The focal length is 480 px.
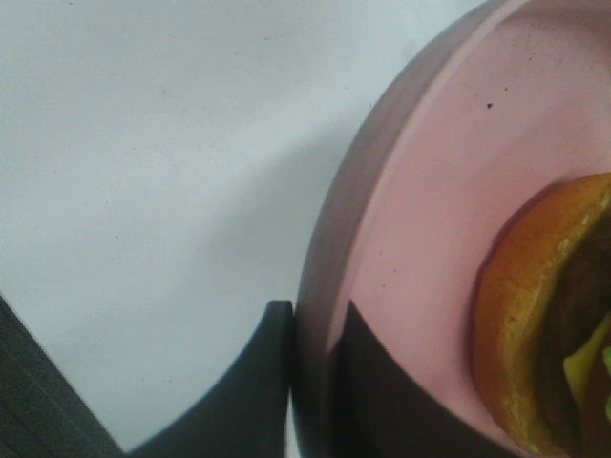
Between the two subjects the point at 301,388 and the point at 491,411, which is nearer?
the point at 301,388

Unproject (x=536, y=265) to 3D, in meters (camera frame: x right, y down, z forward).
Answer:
(0.071, 0.017, 0.147)

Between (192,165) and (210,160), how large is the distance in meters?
0.01

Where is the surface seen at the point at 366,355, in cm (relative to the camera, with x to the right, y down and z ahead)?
(1.1, 2.7, 8.9)

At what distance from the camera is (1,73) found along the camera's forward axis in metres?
0.22

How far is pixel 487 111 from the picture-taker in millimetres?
145

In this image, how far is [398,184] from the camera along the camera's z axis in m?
0.14

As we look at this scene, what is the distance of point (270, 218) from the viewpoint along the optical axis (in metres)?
0.31

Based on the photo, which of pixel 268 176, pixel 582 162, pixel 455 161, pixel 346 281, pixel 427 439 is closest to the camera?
pixel 427 439

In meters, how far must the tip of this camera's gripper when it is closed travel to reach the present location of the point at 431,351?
0.05

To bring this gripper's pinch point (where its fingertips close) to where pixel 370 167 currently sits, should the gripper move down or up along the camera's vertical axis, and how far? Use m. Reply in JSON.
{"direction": "up", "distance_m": 0.040}

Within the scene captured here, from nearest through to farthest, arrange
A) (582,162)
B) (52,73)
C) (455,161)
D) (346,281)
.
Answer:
(346,281) → (455,161) → (582,162) → (52,73)

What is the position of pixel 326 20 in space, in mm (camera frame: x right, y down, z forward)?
(14, -125, 316)

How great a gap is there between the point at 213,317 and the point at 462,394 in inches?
6.62

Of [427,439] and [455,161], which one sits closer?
[427,439]

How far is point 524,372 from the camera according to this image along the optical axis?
0.14 metres

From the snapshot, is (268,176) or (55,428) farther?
(268,176)

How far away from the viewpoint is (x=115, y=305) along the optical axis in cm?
25.6

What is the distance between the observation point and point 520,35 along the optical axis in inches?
5.55

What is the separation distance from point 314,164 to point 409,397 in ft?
0.83

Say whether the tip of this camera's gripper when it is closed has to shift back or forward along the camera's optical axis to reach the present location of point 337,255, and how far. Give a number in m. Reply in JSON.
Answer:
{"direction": "back", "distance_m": 0.026}

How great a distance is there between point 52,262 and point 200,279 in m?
0.08

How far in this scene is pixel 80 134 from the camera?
0.24m

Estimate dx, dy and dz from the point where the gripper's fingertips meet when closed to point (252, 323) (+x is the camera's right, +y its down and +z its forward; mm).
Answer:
(-34, 42, 186)

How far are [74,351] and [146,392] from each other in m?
0.05

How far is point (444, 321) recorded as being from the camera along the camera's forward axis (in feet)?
0.51

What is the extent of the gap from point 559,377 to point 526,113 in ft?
0.26
